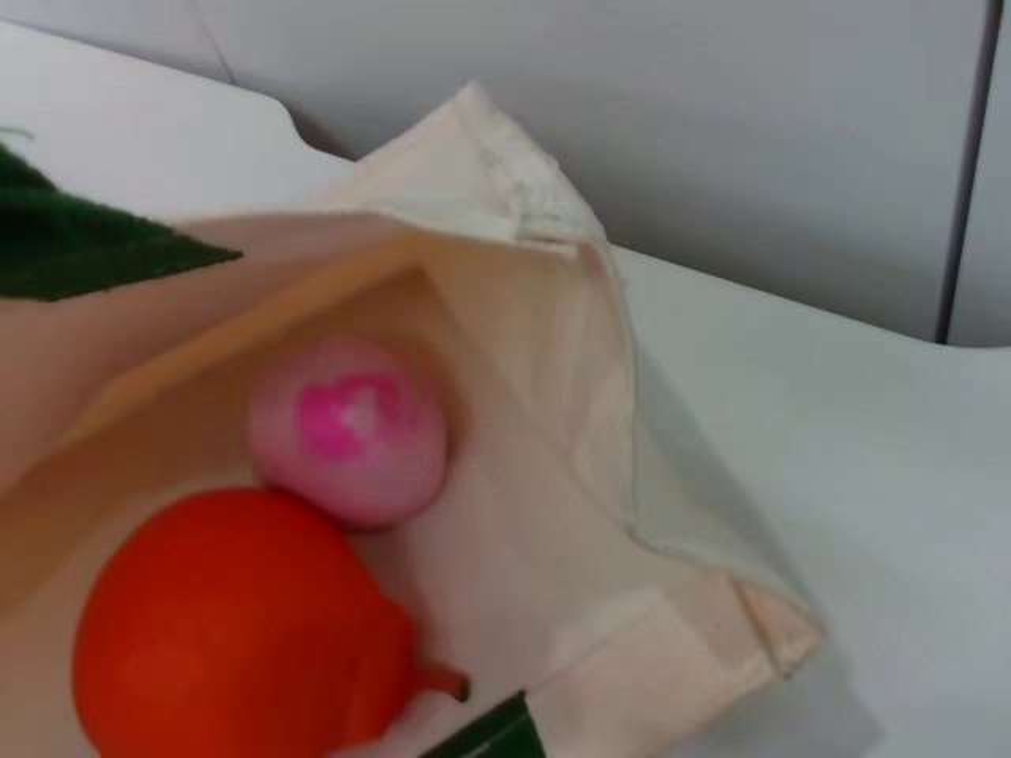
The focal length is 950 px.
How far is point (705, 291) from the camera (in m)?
0.34
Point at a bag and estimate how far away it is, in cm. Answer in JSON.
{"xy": [602, 608], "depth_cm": 27.8}
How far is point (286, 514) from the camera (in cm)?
27.9
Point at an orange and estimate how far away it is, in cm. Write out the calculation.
Location: (240, 635)
Edge pixels: (81, 623), (413, 623)
Apparent size = 413 - 81 = 332 px
Physical size ~ 9.2 cm
Distance from the camera = focal length * physical size / apparent size = 950 * 9.2 / 332 = 26.3 cm
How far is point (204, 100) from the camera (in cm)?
50.1
